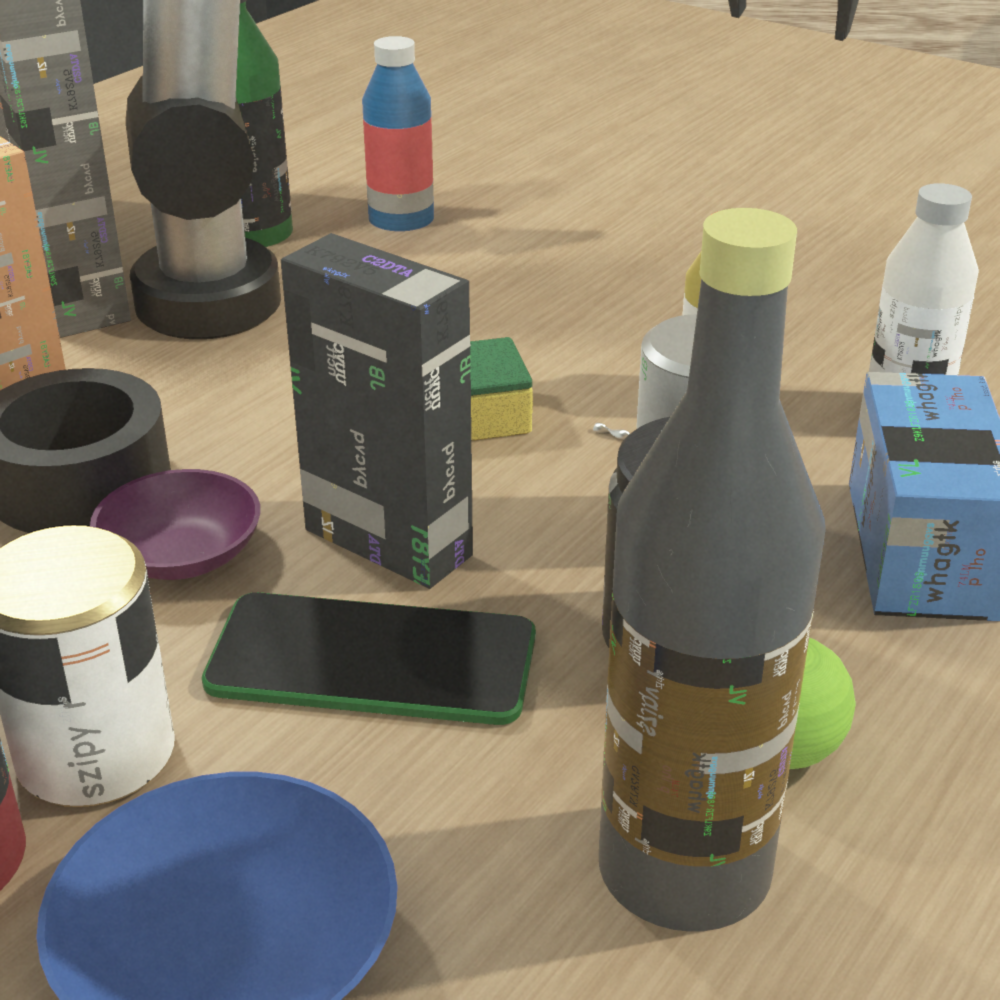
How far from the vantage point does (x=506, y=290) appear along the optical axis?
3.628 ft

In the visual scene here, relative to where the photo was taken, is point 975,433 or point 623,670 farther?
point 975,433

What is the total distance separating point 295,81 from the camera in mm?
1467

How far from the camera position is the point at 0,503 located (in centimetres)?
85.9

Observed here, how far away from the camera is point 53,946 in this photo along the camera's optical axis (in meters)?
0.592

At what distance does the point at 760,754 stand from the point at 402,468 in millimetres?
278

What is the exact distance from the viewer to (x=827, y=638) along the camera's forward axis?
0.784 metres

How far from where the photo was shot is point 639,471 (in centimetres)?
54.8

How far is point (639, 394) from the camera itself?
2.659ft

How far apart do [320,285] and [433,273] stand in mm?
57

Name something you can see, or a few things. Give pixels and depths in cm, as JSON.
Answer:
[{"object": "box", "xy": [382, 404], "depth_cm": 76.9}]

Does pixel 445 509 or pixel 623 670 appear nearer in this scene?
pixel 623 670

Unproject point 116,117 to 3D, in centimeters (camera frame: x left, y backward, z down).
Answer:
(35.3, -138.9, -35.2)

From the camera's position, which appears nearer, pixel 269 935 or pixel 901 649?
pixel 269 935

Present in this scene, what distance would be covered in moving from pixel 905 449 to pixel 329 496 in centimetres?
31.0

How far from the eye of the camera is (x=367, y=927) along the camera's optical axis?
0.610 meters

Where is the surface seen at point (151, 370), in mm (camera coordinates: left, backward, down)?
(233, -1011, -87)

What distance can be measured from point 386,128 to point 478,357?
282 mm
